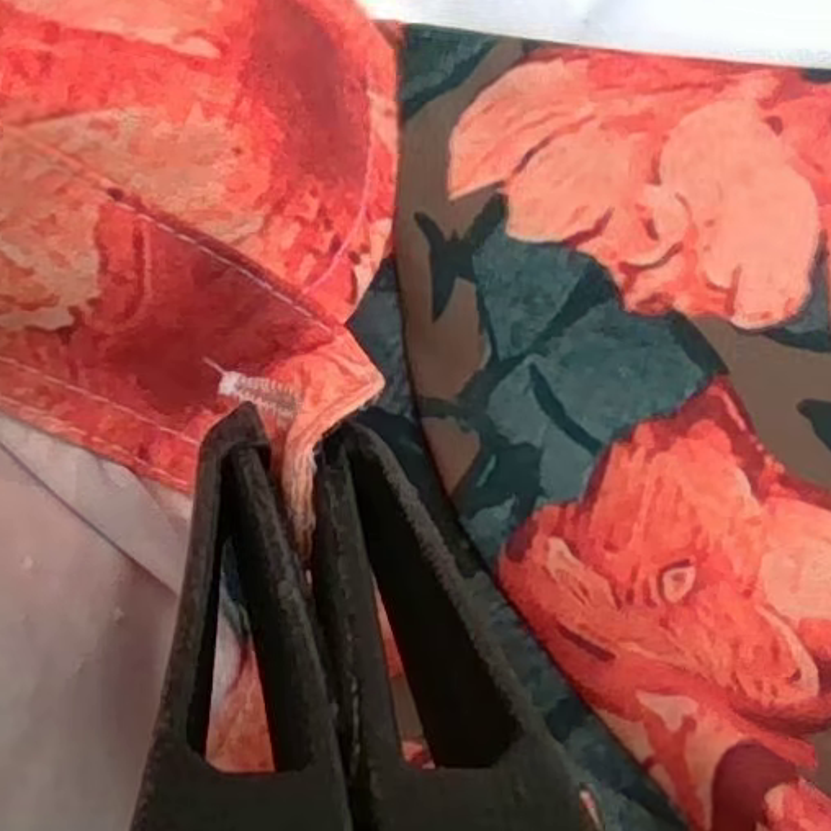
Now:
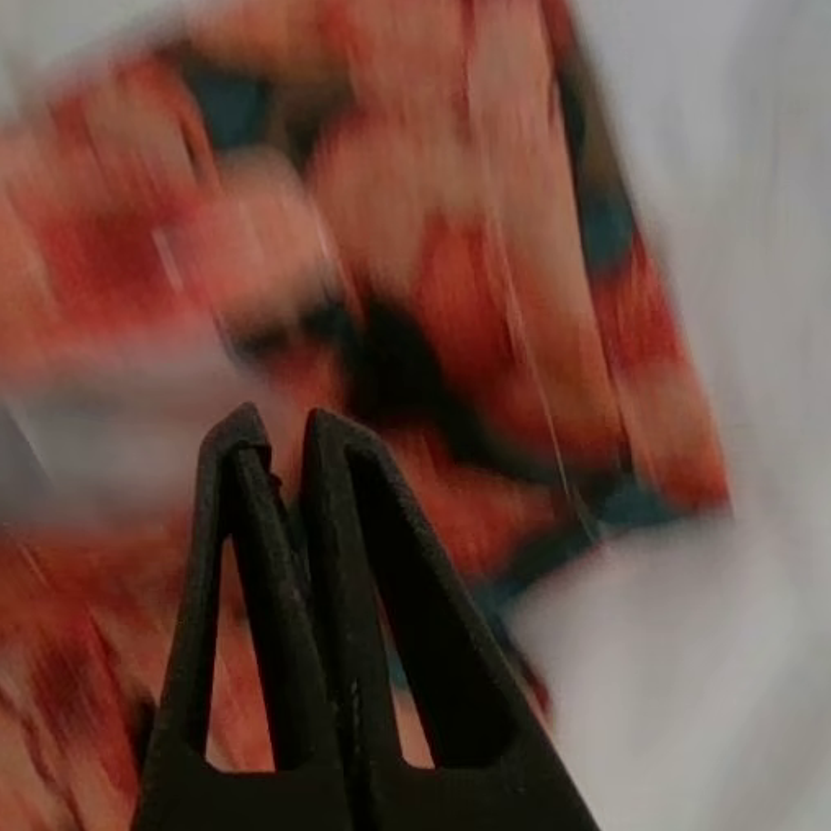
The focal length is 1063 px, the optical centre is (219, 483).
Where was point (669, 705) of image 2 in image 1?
out of view
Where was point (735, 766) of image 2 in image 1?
out of view
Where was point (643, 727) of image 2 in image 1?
out of view
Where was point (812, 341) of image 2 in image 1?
out of view
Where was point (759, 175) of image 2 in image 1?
out of view
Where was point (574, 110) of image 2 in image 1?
out of view
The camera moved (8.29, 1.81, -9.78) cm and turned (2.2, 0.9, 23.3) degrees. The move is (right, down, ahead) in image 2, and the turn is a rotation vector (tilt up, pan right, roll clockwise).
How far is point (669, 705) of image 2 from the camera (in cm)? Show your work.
Match in image 1: out of view, so can't triangulate
Depth ≈ 22.8 cm
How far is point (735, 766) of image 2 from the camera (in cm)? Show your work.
Match in image 1: out of view, so can't triangulate
Depth ≈ 22.4 cm
